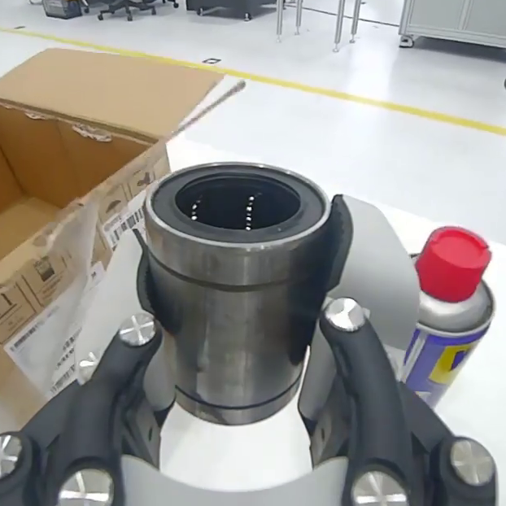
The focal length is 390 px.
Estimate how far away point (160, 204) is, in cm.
10.6
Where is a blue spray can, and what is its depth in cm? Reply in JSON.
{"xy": [455, 303], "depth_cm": 21.0}
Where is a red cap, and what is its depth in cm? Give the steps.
Position in the image: (452, 261)
Edge pixels: (435, 297), (468, 230)
Apparent size = √((468 − 435)² + (297 − 230)²) = 75 px
Real size ≈ 4.1 cm
Distance = focal length × real size ÷ apparent size = 390 × 4.1 ÷ 75 = 21.3 cm
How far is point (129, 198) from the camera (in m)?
0.34
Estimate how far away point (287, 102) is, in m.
2.38
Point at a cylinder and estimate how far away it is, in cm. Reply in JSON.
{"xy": [235, 237], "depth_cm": 9.1}
